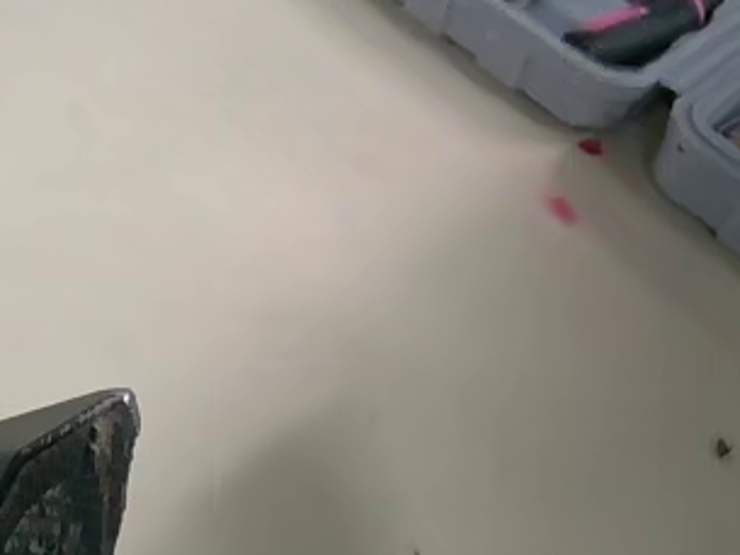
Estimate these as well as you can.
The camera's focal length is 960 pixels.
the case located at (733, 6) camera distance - 27 cm
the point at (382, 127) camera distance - 24 cm
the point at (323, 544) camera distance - 15 cm
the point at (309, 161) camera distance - 22 cm
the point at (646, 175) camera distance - 25 cm
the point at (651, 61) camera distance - 24 cm
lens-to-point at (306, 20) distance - 26 cm
